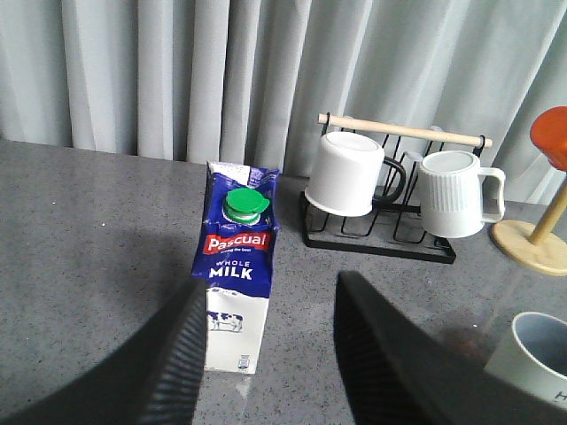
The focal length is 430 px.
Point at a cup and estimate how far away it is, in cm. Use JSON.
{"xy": [449, 190], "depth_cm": 57.4}
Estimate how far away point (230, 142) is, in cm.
77.0
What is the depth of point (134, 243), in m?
0.572
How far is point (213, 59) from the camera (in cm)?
67.3
